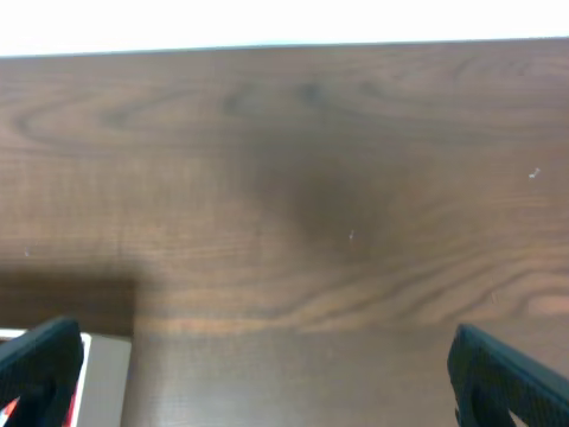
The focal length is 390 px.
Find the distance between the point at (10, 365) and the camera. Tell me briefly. Its depth is about 6.9 cm.
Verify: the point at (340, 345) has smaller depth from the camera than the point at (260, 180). Yes
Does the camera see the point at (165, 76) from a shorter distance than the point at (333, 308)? No
